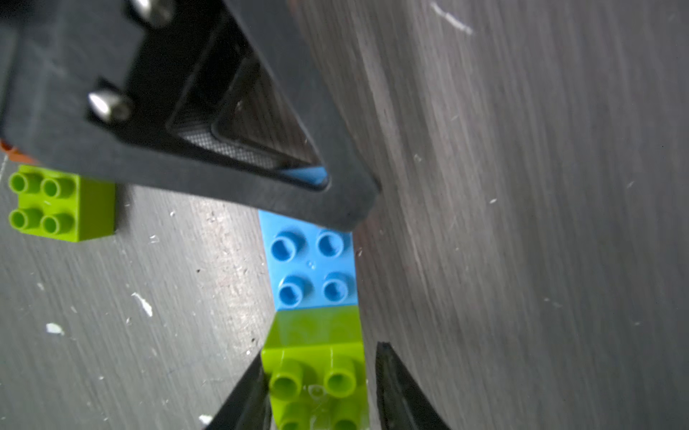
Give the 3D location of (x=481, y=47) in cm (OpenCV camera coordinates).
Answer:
(7.0, -7.5, 11.4)

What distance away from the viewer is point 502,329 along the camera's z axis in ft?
0.407

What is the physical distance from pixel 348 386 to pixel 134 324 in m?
0.140

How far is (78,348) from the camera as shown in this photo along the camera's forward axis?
5.72 inches

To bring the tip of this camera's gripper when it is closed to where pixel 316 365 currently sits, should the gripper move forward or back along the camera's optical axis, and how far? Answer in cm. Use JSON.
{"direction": "back", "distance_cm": 2.0}

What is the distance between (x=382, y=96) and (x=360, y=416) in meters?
0.124

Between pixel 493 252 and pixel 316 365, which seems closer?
pixel 316 365

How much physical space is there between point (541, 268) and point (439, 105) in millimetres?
91

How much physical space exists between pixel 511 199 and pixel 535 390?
94 mm

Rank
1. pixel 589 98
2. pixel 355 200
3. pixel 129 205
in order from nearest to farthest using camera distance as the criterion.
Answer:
pixel 355 200
pixel 589 98
pixel 129 205

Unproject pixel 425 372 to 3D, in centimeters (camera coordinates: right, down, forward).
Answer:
(4.9, 7.8, 12.9)

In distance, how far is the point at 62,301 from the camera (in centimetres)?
14.3

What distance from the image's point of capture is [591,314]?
0.120m

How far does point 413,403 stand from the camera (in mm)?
65

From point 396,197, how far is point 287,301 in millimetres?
71

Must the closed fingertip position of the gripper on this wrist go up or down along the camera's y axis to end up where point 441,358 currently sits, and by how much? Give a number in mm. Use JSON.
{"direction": "down", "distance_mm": 20}

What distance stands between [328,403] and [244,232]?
0.086 metres

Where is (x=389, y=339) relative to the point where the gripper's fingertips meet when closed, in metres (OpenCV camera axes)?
(0.029, 0.011, 0.034)

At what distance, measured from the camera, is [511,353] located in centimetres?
12.5

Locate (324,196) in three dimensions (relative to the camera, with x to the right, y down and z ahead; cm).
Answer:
(-0.3, -0.5, 7.2)

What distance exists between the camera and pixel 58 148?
0.055 metres

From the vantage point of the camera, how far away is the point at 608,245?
11.7 cm

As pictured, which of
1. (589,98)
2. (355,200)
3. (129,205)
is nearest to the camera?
(355,200)

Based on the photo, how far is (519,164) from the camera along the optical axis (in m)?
0.117

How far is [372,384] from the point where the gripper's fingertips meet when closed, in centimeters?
5.5

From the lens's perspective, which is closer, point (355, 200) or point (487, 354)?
point (355, 200)

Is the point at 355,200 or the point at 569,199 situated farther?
the point at 569,199
